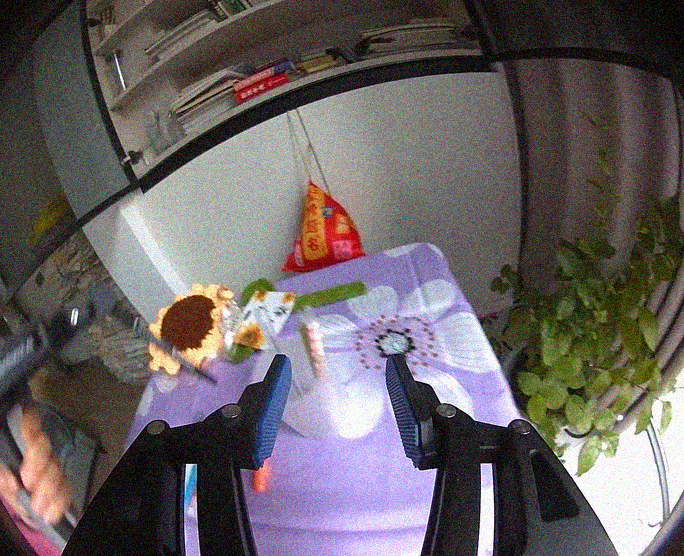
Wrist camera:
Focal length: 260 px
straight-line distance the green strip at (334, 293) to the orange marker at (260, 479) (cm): 28
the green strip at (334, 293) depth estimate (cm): 41
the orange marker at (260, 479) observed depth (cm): 22
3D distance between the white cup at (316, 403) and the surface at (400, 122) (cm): 59
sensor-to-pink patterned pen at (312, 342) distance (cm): 21
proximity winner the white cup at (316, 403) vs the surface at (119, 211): white cup at (316, 403)
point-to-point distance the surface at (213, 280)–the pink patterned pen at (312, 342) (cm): 66
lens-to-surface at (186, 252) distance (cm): 69
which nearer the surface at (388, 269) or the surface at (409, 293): surface at (409, 293)
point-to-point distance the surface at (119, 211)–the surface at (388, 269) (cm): 72
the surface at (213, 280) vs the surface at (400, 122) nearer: surface at (400, 122)
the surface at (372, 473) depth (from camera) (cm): 21
